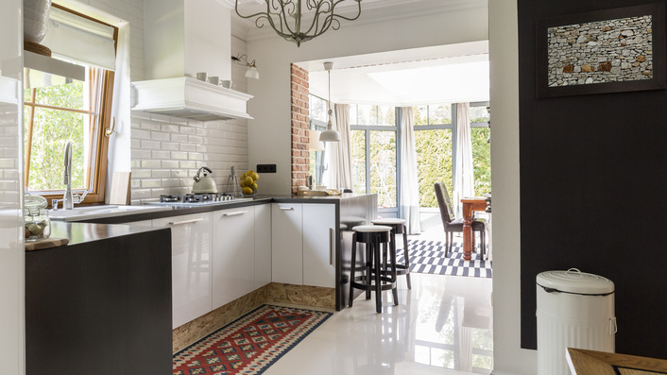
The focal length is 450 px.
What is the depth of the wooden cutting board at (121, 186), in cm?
327.3
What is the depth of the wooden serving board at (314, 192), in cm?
443.6
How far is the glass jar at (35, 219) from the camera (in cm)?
136.9
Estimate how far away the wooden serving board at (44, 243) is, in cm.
125.5
